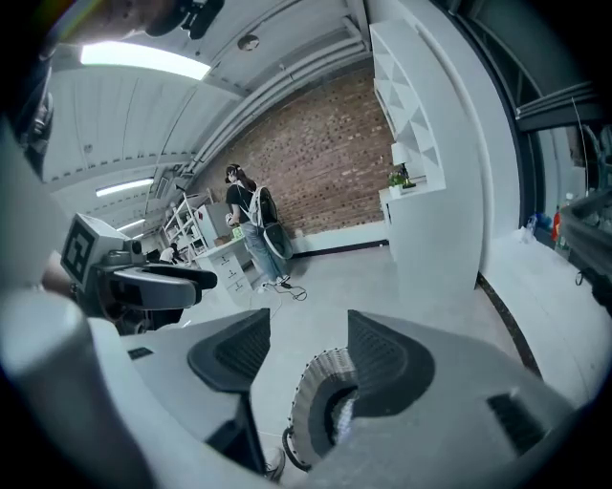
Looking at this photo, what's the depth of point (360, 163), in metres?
Estimated at 1.630 metres.

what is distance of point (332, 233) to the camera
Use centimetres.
It's 211.4 centimetres away.

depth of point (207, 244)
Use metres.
Maybe 2.629 metres.

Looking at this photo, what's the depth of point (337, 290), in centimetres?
It's roughly 132.9 centimetres from the lens.

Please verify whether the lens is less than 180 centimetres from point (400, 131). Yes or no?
Yes

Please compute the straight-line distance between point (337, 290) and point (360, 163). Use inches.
They're about 60.3 inches apart.

